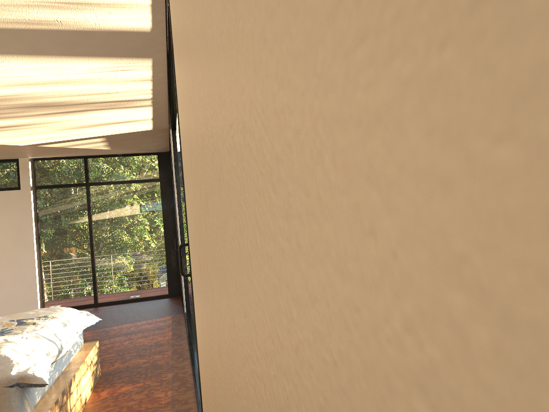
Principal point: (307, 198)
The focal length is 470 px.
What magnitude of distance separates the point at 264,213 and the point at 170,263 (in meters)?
8.23

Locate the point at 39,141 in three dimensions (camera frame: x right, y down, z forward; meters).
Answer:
(-3.08, -0.66, 5.46)

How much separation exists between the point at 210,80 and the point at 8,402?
229 centimetres

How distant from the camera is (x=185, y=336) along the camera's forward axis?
16.0 feet

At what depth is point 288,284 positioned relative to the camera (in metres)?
0.21

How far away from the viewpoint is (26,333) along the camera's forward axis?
258 centimetres

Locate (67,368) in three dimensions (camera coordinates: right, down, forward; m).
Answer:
(-1.52, 1.07, 3.00)

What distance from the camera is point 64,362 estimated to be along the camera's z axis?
9.76ft

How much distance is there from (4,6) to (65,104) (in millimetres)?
1964

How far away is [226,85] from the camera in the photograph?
0.35m

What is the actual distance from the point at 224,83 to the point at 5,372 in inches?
92.6

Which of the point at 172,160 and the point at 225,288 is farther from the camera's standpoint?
the point at 172,160

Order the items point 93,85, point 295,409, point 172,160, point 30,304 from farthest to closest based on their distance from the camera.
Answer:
point 30,304 → point 172,160 → point 93,85 → point 295,409

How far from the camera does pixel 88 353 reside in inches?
133

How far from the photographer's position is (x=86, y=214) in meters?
7.77

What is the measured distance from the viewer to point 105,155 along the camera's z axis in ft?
26.0

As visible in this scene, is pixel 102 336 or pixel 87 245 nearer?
pixel 102 336

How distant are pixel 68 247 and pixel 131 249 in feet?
3.11

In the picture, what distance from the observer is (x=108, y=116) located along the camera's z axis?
5.11 meters

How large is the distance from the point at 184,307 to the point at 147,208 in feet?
7.95

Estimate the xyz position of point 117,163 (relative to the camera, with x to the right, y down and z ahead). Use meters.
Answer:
(-3.19, -0.60, 7.97)

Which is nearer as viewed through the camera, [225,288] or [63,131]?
[225,288]

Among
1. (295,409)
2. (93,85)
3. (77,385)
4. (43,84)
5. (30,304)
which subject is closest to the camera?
(295,409)
